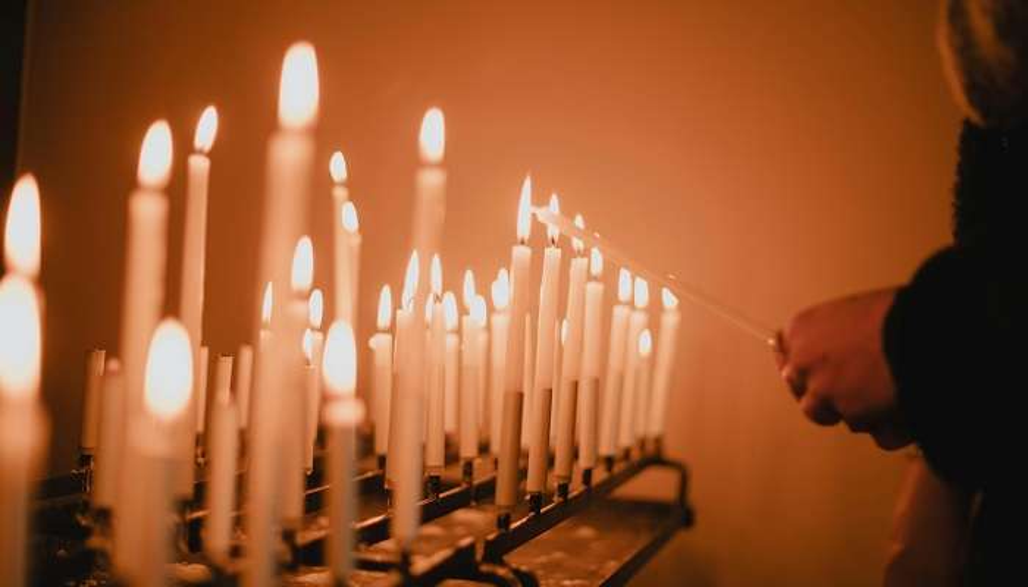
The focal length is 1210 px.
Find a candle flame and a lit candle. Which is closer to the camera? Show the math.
Candle flame: pixel (168, 370), depth ≈ 47.4 cm
Lit candle: pixel (514, 360), depth ≈ 70.2 cm
Compare the depths: 47.4 < 70.2
Closer to the camera: candle flame
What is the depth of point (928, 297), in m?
0.611
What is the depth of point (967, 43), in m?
0.657
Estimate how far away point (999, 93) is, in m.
0.654
